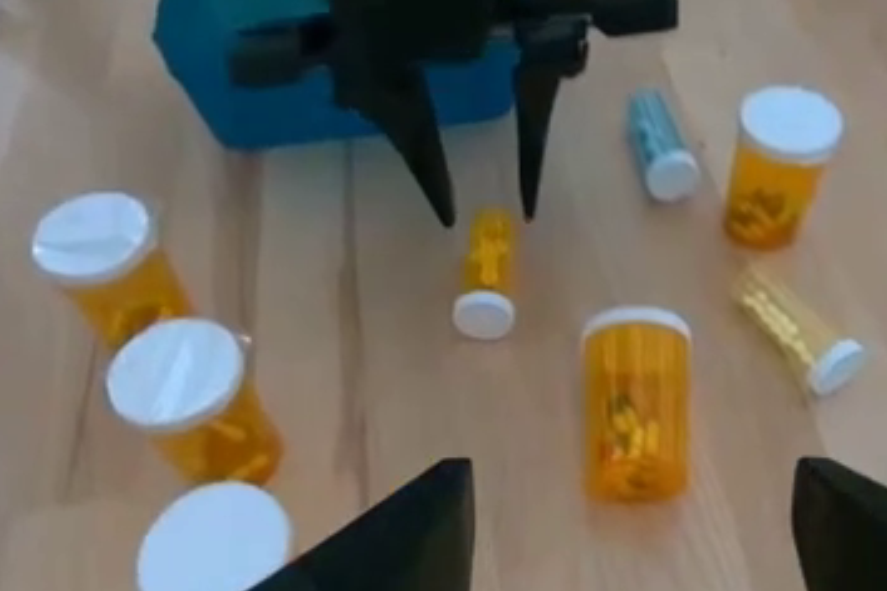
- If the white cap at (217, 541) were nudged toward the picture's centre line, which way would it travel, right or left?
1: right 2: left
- 1
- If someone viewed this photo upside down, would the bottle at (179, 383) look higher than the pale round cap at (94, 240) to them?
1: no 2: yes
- 2
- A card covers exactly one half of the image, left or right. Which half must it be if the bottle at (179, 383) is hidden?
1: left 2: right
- 1
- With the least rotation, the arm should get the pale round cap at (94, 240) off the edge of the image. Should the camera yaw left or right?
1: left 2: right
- 2
